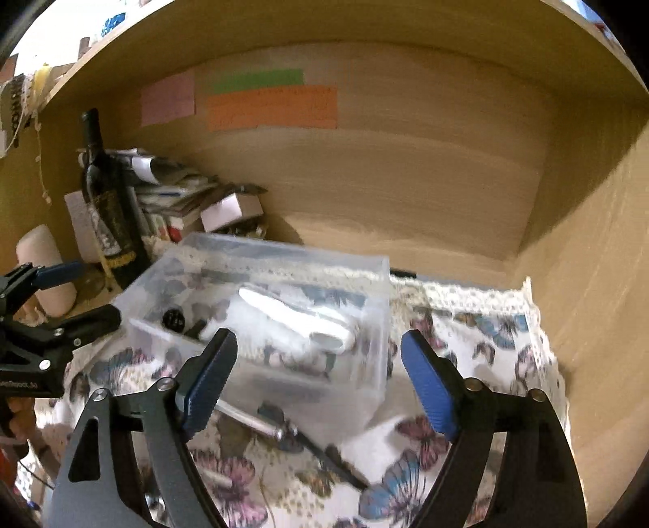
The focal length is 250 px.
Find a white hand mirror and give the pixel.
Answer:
(296, 314)

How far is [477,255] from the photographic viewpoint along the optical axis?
0.351 meters

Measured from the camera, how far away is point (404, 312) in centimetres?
29.9

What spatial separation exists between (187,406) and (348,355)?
20.4cm

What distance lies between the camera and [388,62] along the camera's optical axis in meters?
0.238

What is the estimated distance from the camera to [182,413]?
57 mm

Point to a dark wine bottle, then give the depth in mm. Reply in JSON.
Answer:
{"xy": [107, 203], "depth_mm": 239}

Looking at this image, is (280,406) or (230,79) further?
(230,79)

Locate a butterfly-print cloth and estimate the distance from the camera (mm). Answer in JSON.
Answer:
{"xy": [478, 324], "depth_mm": 277}

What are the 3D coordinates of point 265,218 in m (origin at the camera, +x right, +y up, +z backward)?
(-0.098, 0.076, -0.404)

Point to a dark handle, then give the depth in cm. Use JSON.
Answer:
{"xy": [329, 459], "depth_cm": 15.6}

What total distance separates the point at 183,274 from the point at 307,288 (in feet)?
0.618

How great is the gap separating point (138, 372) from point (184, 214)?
0.734 feet

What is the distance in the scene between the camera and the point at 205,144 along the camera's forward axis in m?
0.354

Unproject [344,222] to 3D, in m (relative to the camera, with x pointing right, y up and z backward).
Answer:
(0.031, 0.063, -0.382)

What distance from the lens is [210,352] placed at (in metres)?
0.085

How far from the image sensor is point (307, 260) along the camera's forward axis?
30.2cm

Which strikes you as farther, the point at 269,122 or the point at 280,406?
the point at 269,122

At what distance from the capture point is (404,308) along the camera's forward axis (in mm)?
305

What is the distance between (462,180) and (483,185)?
0.034 meters

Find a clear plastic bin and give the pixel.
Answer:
(364,357)

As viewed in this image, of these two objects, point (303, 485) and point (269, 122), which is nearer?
point (303, 485)
